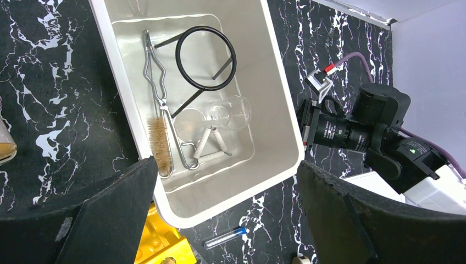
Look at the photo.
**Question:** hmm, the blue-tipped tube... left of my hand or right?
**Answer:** Right

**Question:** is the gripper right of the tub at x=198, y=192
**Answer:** Yep

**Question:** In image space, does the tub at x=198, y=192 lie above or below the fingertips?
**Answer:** Below

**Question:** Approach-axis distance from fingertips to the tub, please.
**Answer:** 6.7 cm

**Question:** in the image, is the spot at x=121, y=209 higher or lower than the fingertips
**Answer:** Lower

